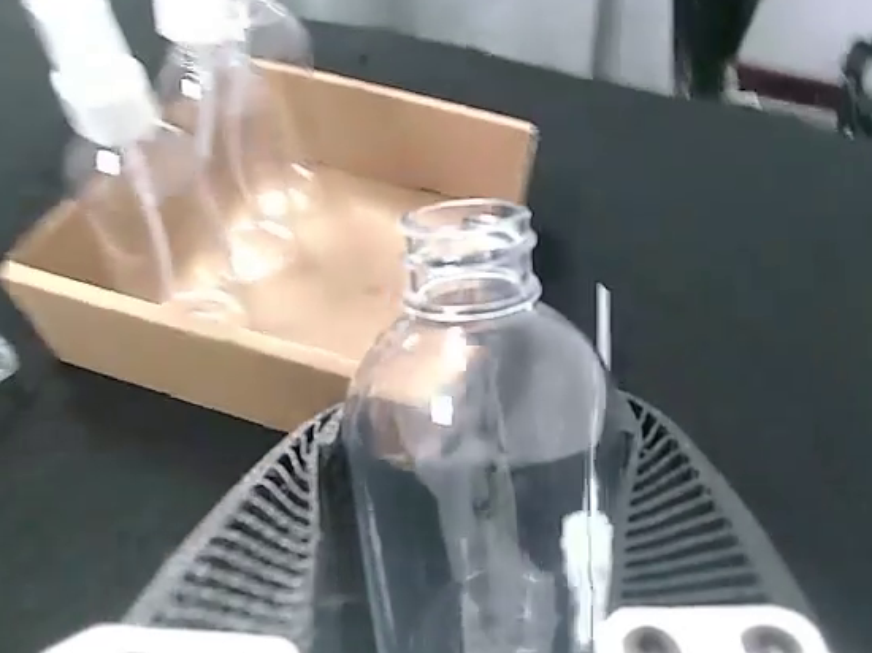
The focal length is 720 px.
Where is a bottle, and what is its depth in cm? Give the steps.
Pixel: (489, 435)
Edges: (344, 443), (630, 443)
Span in pixels = 630 - 344 = 286 px
True span ≈ 4.4 cm
Distance from the camera = focal length * true span / span in pixels = 720 * 4.4 / 286 = 11.1 cm
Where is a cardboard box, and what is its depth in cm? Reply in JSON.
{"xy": [387, 149], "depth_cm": 33.6}
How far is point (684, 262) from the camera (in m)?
0.322
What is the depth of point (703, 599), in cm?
8.3
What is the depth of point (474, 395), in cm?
10.3
